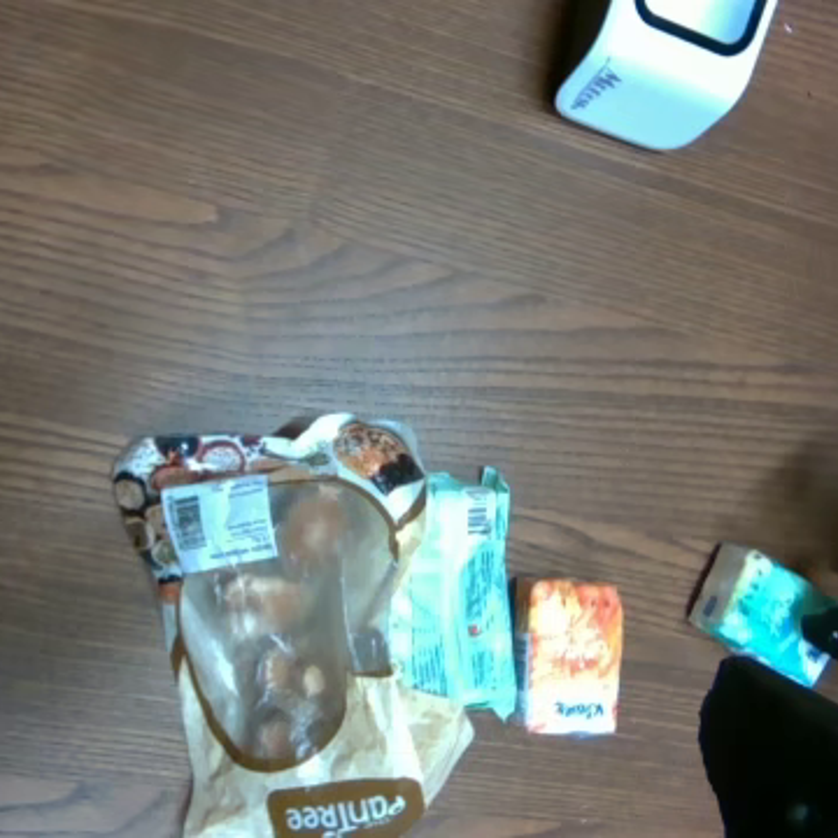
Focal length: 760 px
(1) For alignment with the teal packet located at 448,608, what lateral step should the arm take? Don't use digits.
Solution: right five centimetres
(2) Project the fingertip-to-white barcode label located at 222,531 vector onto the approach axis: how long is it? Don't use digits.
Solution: twenty-one centimetres
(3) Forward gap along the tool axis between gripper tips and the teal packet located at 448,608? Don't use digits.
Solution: twenty-three centimetres
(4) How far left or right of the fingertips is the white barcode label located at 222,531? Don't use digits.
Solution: left five centimetres
